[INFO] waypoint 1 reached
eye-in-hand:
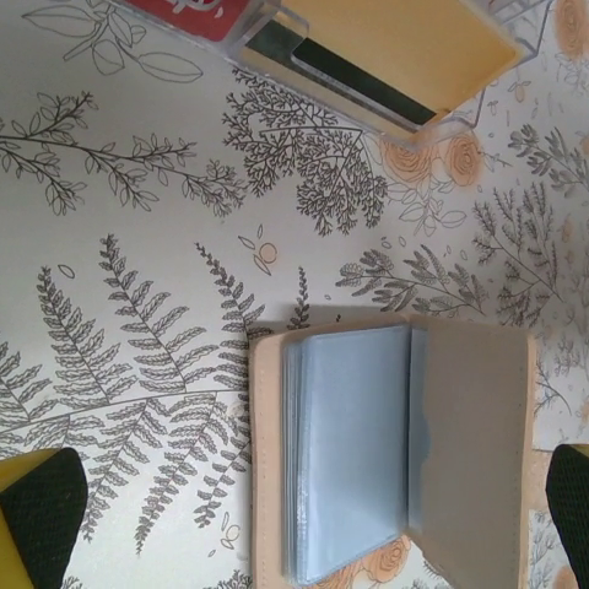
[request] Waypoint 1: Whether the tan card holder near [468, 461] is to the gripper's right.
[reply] yes
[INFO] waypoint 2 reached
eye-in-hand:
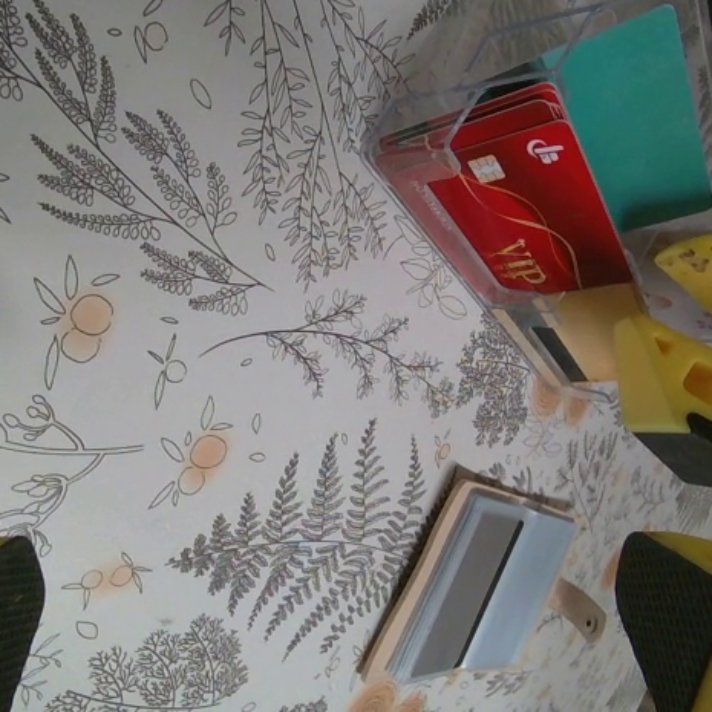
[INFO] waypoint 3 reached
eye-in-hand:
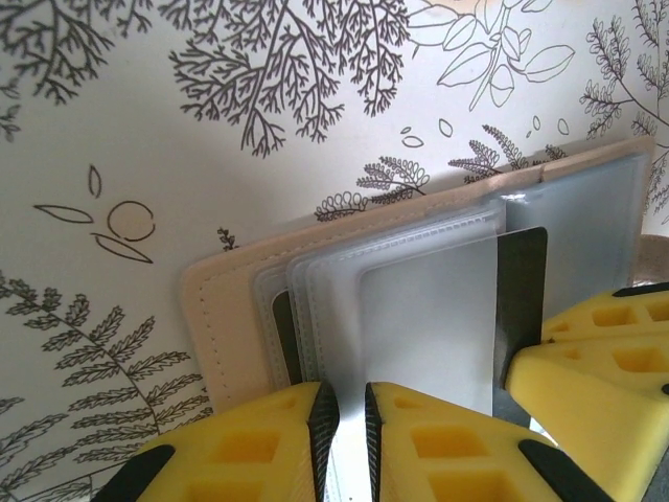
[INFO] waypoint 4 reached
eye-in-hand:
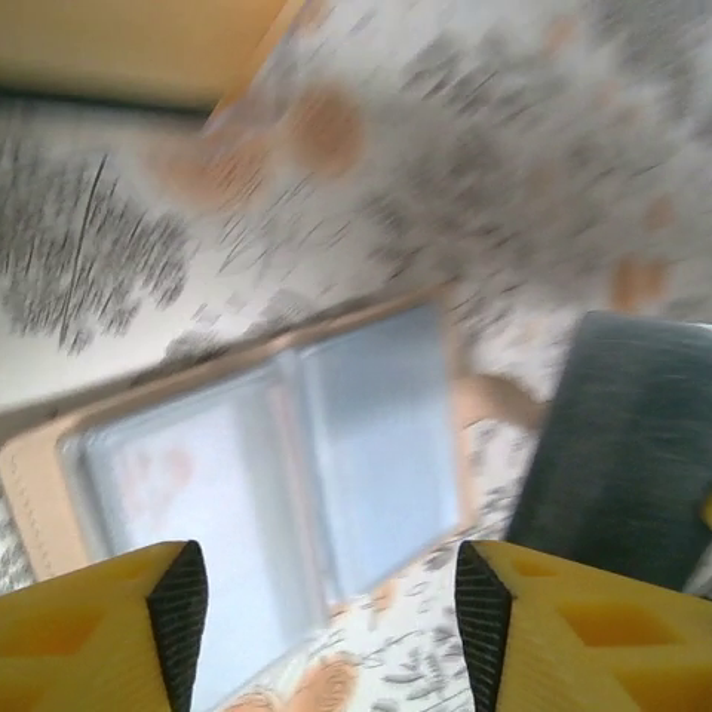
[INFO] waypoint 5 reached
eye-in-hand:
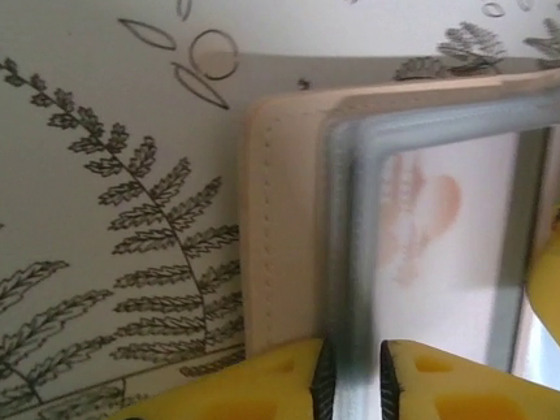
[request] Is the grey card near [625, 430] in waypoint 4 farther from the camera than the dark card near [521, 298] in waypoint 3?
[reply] yes
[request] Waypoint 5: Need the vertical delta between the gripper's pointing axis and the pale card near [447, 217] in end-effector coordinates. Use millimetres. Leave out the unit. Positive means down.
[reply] -22
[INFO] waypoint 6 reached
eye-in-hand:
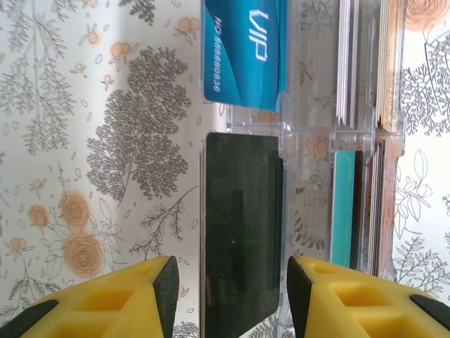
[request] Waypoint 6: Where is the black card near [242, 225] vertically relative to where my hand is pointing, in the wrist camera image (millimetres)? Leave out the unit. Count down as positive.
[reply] -3
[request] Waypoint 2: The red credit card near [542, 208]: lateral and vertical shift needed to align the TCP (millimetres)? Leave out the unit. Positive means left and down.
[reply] (-71, -28)
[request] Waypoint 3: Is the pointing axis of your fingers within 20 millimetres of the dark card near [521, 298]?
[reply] no
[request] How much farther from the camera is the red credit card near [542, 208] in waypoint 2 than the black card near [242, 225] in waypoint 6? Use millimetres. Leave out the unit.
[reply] 81
